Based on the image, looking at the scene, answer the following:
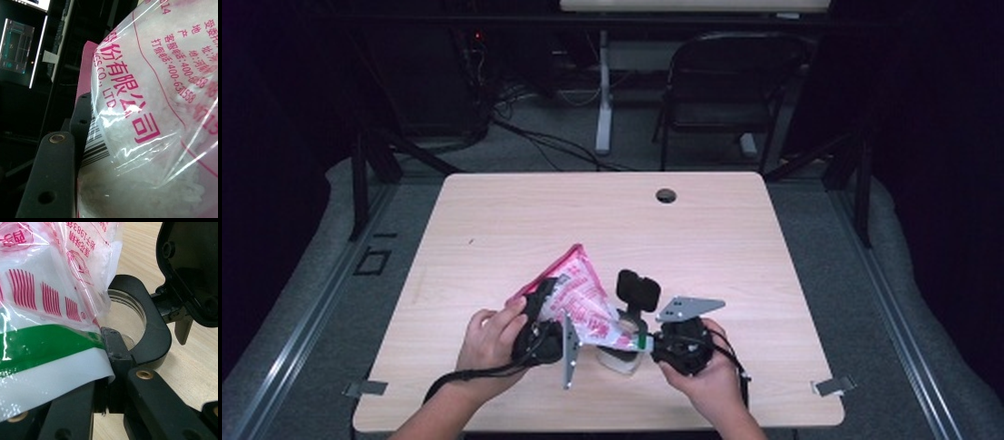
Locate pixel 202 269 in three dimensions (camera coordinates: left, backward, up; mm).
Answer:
(-47, -109, 32)

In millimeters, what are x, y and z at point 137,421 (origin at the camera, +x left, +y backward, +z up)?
(-10, -71, -32)

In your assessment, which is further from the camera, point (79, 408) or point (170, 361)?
point (170, 361)

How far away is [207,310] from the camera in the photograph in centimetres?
10.8

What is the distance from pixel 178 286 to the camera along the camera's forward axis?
0.129m

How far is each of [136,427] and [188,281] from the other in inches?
3.44

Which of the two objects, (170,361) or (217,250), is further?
(170,361)

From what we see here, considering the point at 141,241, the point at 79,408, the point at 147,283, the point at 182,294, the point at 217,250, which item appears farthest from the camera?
the point at 141,241

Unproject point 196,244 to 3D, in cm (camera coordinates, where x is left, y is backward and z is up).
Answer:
(-4.5, -11.0, 4.5)

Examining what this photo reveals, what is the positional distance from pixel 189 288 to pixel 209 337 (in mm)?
108

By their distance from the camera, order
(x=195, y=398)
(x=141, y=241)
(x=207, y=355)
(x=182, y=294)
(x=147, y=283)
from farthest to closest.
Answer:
(x=141, y=241) → (x=147, y=283) → (x=207, y=355) → (x=195, y=398) → (x=182, y=294)

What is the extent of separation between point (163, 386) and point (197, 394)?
134mm

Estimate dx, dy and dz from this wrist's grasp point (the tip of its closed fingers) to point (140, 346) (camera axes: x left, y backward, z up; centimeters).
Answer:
(-2.4, -0.7, -0.3)

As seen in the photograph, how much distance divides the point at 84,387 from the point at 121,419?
0.407 ft

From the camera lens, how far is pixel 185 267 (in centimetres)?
12.1

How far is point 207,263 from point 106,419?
140 mm

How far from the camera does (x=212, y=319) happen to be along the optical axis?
0.105 metres

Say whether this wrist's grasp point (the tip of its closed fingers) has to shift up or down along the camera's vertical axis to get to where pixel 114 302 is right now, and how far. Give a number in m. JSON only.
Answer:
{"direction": "up", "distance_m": 0.028}

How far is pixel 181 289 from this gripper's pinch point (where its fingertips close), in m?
0.061

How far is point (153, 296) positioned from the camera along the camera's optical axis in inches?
5.47

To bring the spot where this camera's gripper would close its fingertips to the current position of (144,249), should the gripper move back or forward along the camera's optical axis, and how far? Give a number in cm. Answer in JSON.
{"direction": "forward", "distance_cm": 18.1}

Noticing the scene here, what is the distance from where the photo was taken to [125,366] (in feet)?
0.259

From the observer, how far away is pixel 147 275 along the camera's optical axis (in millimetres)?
264

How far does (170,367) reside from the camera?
19.6 cm

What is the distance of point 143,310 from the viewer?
0.441 ft

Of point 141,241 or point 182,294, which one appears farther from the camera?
point 141,241

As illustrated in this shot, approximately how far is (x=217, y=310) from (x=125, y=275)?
70mm
